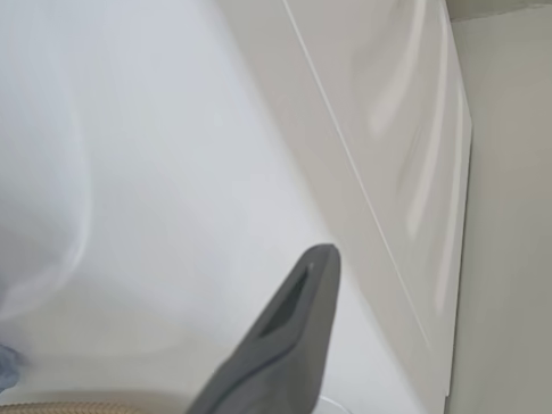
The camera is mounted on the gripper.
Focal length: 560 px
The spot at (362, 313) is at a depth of 31 centimetres.
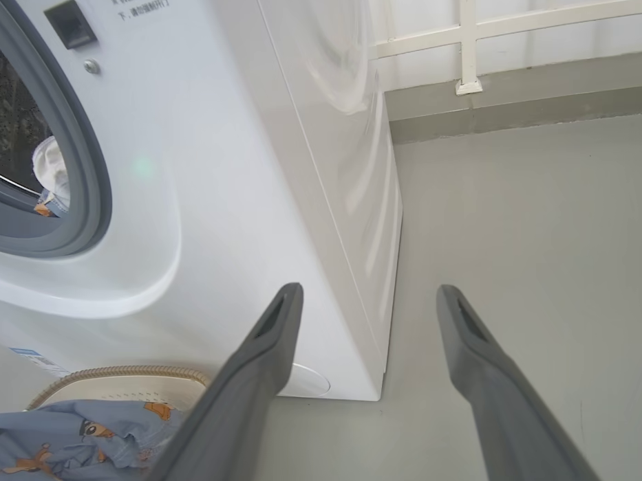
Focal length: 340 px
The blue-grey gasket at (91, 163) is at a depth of 26 centimetres.
